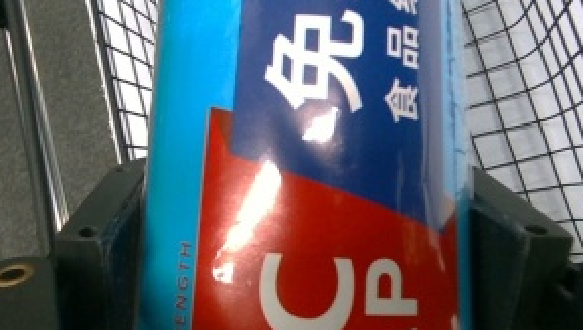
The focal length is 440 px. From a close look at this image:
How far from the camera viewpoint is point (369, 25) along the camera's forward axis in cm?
6.7

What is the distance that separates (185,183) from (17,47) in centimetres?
117.4

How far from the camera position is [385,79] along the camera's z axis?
0.221 feet

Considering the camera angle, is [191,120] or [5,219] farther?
[5,219]

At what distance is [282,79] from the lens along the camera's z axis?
0.07 metres

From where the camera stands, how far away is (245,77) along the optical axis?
6.5 cm

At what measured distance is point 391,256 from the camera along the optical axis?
65 millimetres

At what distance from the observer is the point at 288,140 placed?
0.06m

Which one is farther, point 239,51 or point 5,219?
point 5,219

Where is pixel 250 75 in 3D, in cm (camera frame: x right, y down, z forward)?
(-0.6, -1.3, 6.5)

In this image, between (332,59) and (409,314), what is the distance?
39mm

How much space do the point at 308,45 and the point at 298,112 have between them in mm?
10

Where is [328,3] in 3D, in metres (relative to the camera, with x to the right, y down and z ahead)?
(0.005, -0.024, 0.066)

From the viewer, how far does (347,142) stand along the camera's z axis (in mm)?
65

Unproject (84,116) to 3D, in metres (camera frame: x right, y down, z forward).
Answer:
(-0.475, -0.111, 0.958)

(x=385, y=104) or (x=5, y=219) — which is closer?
(x=385, y=104)

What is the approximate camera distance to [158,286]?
2.60 inches

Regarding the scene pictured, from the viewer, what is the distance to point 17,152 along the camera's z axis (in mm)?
984

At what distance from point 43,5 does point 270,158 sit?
1.19 meters

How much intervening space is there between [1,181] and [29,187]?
0.09 meters

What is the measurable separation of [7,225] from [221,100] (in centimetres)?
114.1
